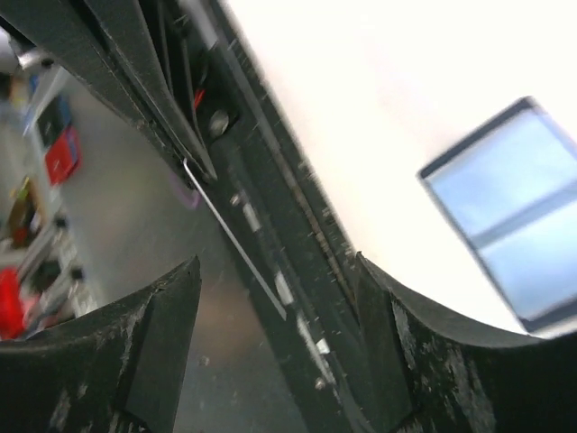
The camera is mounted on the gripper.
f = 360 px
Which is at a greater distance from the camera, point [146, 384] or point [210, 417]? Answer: Point [210, 417]
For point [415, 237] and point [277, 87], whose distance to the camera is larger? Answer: Point [277, 87]
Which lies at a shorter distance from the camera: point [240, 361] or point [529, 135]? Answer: Point [529, 135]
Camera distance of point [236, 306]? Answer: 463 mm
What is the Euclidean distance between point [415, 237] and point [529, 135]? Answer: 122 mm
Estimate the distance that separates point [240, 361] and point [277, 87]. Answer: 349 mm
